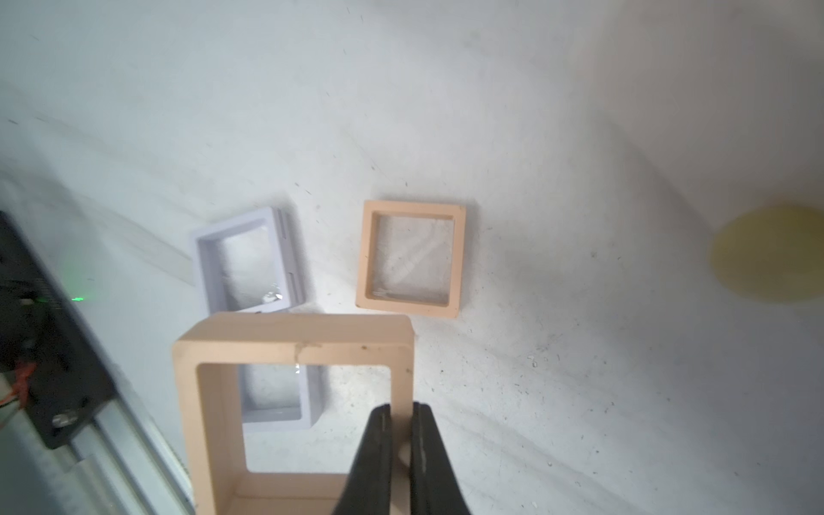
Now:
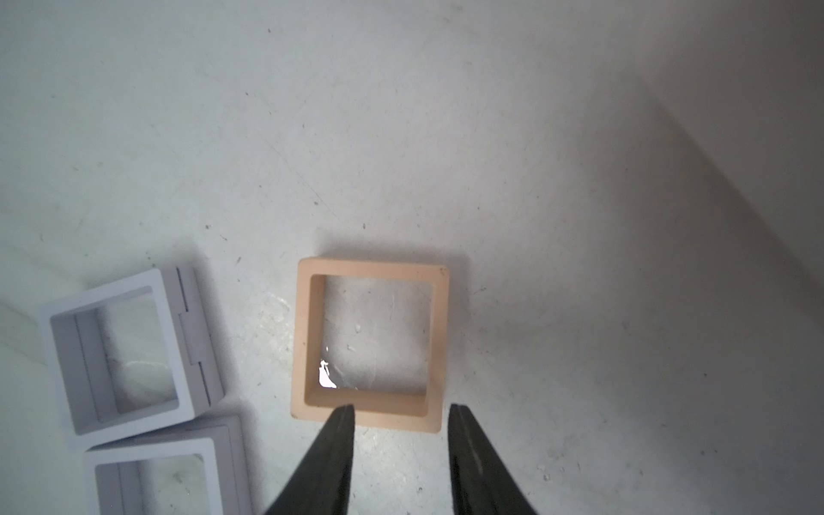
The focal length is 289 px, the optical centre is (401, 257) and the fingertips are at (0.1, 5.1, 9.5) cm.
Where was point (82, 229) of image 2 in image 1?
[210, 186]
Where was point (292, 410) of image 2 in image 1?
[357, 302]
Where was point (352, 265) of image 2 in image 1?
[400, 204]
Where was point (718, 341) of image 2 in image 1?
[661, 268]
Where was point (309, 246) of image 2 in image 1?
[368, 197]
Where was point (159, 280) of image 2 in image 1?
[270, 214]
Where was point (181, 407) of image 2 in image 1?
[281, 299]
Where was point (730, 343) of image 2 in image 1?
[670, 269]
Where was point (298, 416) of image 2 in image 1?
[361, 305]
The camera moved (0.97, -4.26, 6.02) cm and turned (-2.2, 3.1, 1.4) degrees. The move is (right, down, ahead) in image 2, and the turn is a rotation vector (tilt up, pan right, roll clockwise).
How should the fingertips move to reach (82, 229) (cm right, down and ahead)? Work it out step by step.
Match in image 1: (210, 186)
Lens distortion: small
Without the rotation = (210, 186) rotated by (2.2, -3.1, -1.4) degrees = (183, 176)
Shift in x = 183 - 82 = 101 px
Pixels from centre = 183 - 401 = -218 px
Depth = (focal length * move right - pixels from centre * move ahead) / shift = (289 * 0.97 - (-218) * 6.02) / 101 = (280.33 - (-1312.36)) / 101 = 1592.69 / 101 = 15.8 cm
Right of the camera: about -17.6 cm
Down from the camera: about -1.4 cm
From the fingertips = (right, down, depth) - fingertips = (-17.6, -1.4, 15.8) - (0.1, 5.1, 9.5) = (-17.7, -6.5, 6.3) cm
Is that point where the fingertips would close? no
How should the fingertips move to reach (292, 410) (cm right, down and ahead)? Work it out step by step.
Match in image 1: (357, 302)
Lens distortion: small
Without the rotation = (357, 302) rotated by (2.2, -3.1, -1.4) degrees = (342, 292)
Shift in y = 292 - 410 = -118 px
Pixels from centre = 292 - 257 = 35 px
Depth = (focal length * move down - pixels from centre * move ahead) / shift = (289 * (-4.26) - 35 * 6.02) / (-118) = (-1231.14 - 210.7) / (-118) = -1441.84 / (-118) = 12.2 cm
Right of the camera: about -4.6 cm
Down from the camera: about 6.0 cm
From the fingertips = (right, down, depth) - fingertips = (-4.6, 6.0, 12.2) - (0.1, 5.1, 9.5) = (-4.7, 0.9, 2.7) cm
Is that point where the fingertips would close? no
